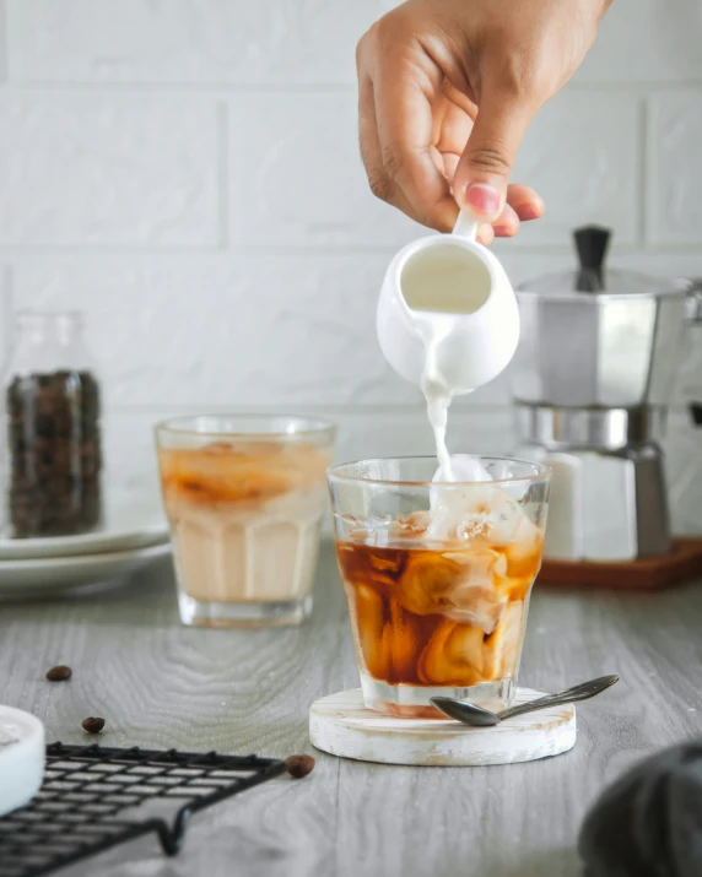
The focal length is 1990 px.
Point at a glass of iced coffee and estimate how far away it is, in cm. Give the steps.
Position in the image: (437, 575)
Opposite edges: (432, 715), (454, 458)
Apparent size = √((454 − 432)² + (715 − 458)²) = 258 px
True size ≈ 9.6 cm
Depth = focal length × true size / apparent size = 1990 × 9.6 / 258 = 74.0 cm
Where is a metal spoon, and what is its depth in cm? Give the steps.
Position in the image: (532, 705)
Opposite edges: (441, 710), (617, 681)
Apparent size = √((617 − 441)² + (710 − 681)²) = 178 px
True size ≈ 6.5 cm
Depth = focal length × true size / apparent size = 1990 × 6.5 / 178 = 72.7 cm
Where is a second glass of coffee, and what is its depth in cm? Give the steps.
Position in the image: (244, 515)
Opposite edges: (244, 417), (244, 626)
Apparent size = 626 − 417 = 209 px
True size ≈ 9.9 cm
Depth = focal length × true size / apparent size = 1990 × 9.9 / 209 = 94.3 cm
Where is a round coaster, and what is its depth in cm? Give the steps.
Position in the image: (437, 735)
Opposite edges: (309, 730), (574, 737)
Apparent size = √((574 − 309)² + (737 − 730)²) = 265 px
True size ≈ 9.6 cm
Depth = focal length × true size / apparent size = 1990 × 9.6 / 265 = 72.1 cm
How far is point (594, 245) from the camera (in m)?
1.05
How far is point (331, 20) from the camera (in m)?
1.16
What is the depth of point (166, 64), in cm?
116.5
